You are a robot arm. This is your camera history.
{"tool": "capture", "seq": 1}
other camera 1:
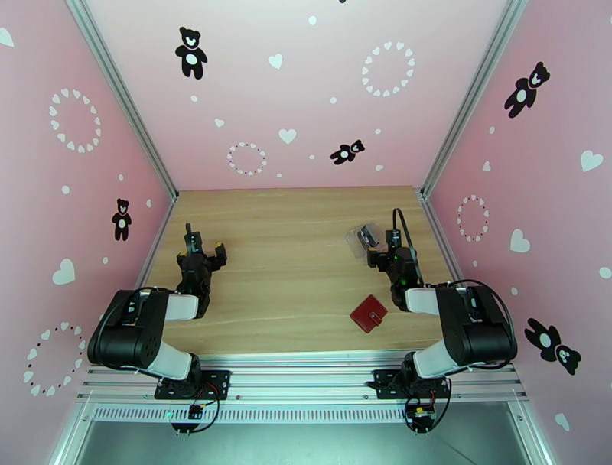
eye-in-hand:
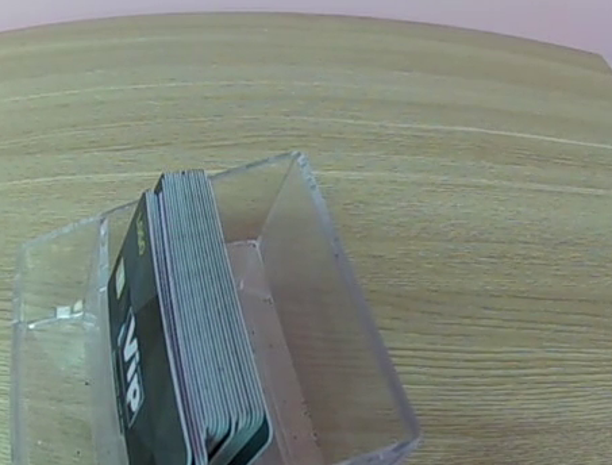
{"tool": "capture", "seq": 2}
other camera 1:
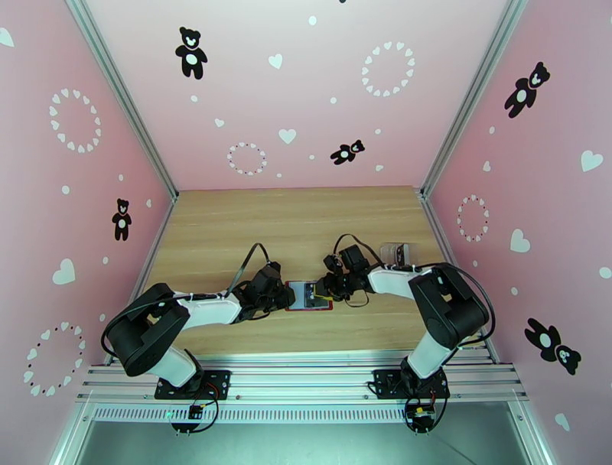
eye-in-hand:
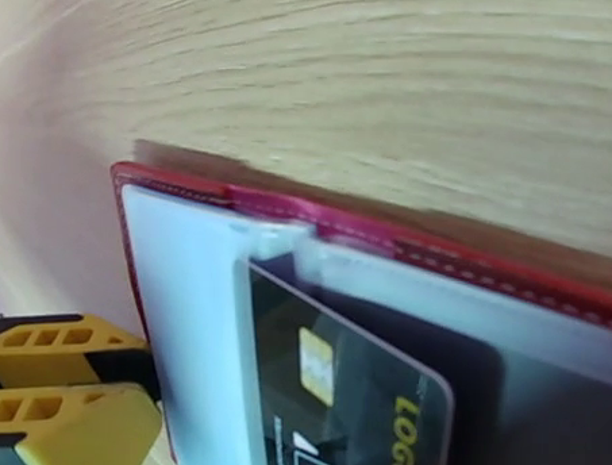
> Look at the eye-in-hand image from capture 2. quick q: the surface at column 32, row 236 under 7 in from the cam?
no
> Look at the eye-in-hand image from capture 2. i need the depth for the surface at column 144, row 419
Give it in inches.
5.6 in
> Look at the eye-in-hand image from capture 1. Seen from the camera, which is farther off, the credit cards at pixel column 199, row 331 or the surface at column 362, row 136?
the surface at column 362, row 136
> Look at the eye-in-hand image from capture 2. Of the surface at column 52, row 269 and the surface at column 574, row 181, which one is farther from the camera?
the surface at column 52, row 269
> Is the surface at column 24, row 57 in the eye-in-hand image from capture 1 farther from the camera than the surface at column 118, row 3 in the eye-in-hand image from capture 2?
yes
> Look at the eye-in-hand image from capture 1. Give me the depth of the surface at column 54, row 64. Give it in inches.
13.9 in
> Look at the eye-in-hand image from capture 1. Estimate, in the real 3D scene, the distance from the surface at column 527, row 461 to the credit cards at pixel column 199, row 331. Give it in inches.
4.8 in
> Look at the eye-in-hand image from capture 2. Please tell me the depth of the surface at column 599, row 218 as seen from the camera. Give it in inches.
2.3 in
